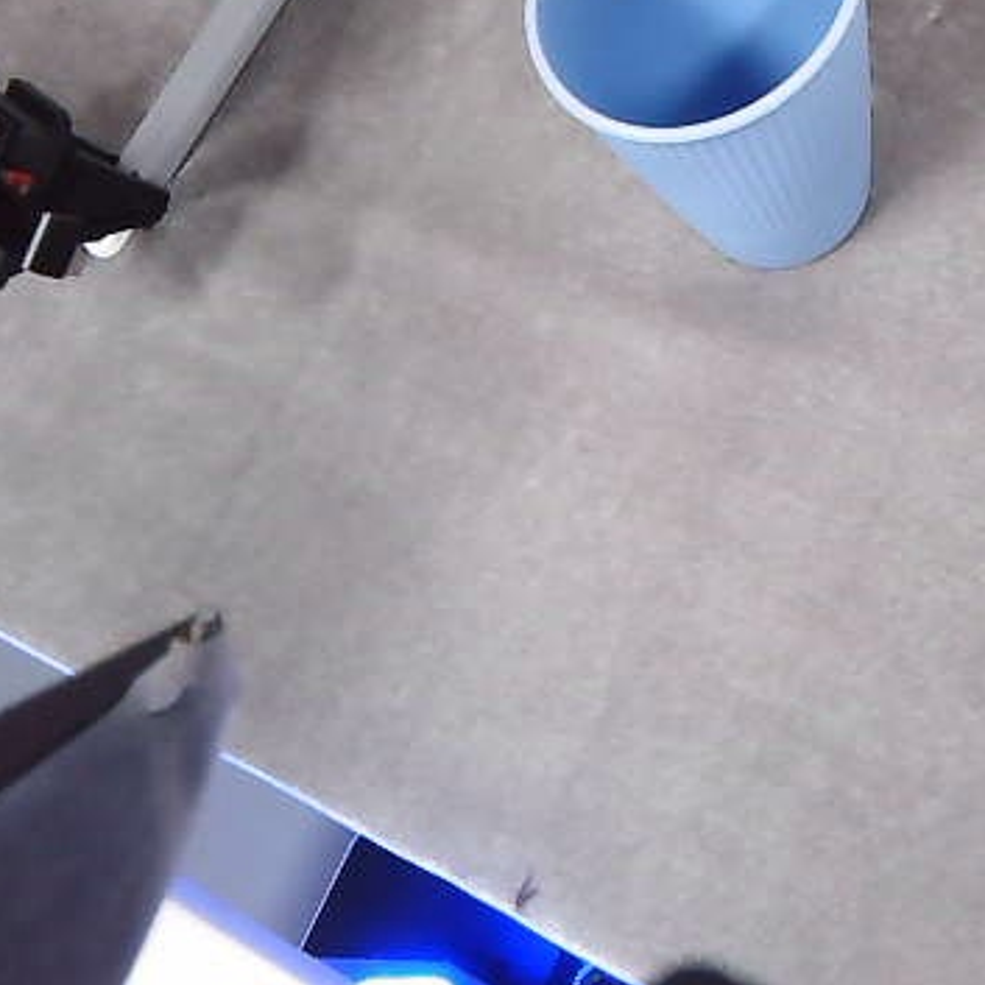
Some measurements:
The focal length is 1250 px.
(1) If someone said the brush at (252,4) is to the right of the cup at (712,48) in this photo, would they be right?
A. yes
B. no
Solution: B
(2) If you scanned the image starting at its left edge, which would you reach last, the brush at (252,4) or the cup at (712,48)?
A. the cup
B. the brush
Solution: A
